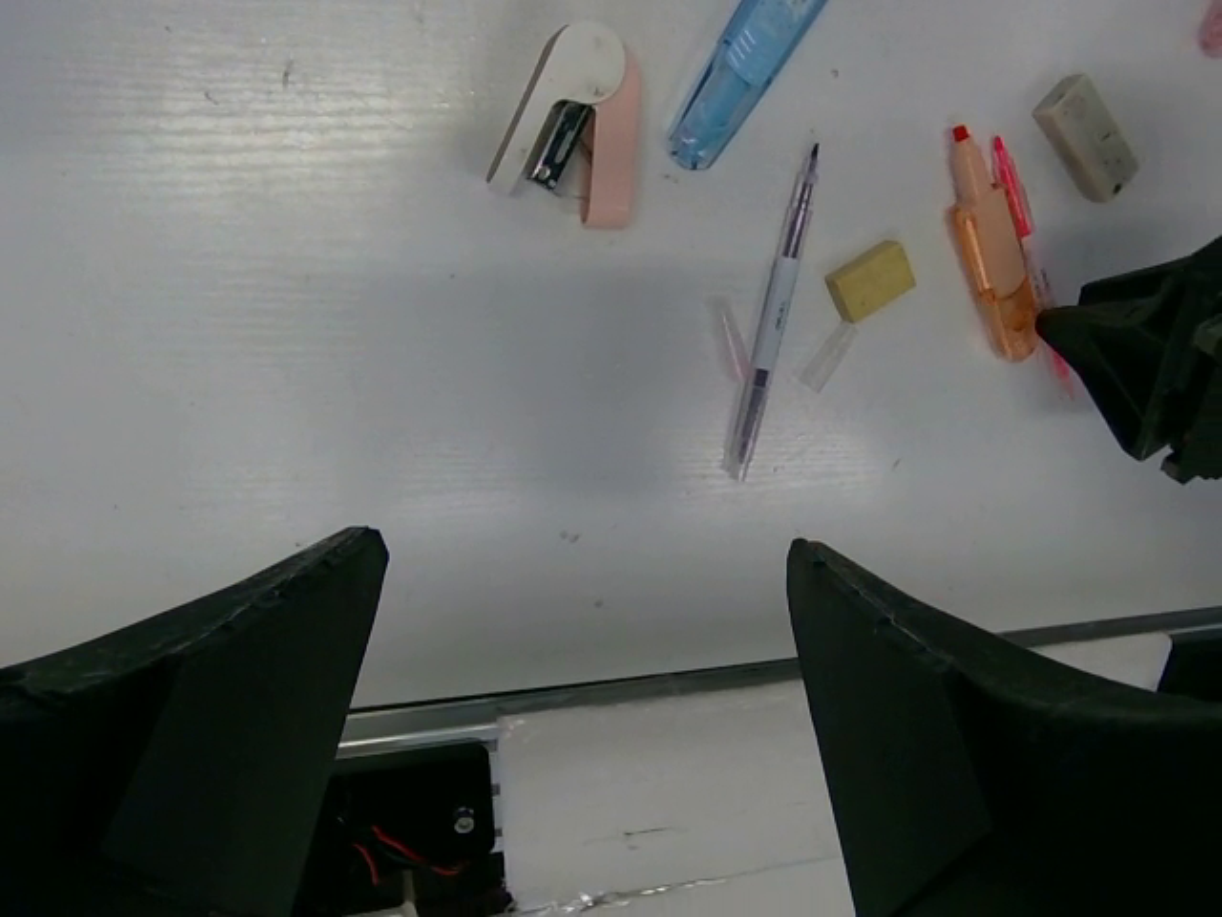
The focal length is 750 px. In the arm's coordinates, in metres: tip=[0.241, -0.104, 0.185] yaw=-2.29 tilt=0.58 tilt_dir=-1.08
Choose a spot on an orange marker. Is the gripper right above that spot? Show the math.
Orange marker: pixel (995, 258)
Spot straight below the gripper: (503, 366)
Gap right in the image ≈ 0.214 m
Gap up in the image ≈ 0.043 m
Image right, in the arm's axes = (cos(yaw), sin(yaw)) = (cos(-2.29), sin(-2.29)) = (-0.659, -0.752)
Image up, in the arm's axes = (-sin(yaw), cos(yaw)) = (0.752, -0.659)
Move = gap right × image right + gap up × image up = 0.214 × (-0.659, -0.752) + 0.043 × (0.752, -0.659) = (-0.109, -0.189) m
Target = tip + move = (0.241, -0.104) + (-0.109, -0.189) = (0.132, -0.293) m
Distance to move = √((-0.109)² + (-0.189)²) = 0.218 m
Lined up (within 0.02 m)? 0.218 ≥ 0.02, so no
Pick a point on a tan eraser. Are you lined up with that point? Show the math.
Tan eraser: pixel (875, 277)
Spot straight below the gripper: (503, 366)
Gap right in the image ≈ 0.158 m
Gap up in the image ≈ 0.035 m
Image right, in the arm's axes = (cos(yaw), sin(yaw)) = (cos(-2.29), sin(-2.29)) = (-0.659, -0.752)
Image up, in the arm's axes = (-sin(yaw), cos(yaw)) = (0.752, -0.659)
Move = gap right × image right + gap up × image up = 0.158 × (-0.659, -0.752) + 0.035 × (0.752, -0.659) = (-0.078, -0.142) m
Target = tip + move = (0.241, -0.104) + (-0.078, -0.142) = (0.163, -0.246) m
Distance to move = √((-0.078)² + (-0.142)²) = 0.162 m
Lined up (within 0.02 m)? 0.162 ≥ 0.02, so no
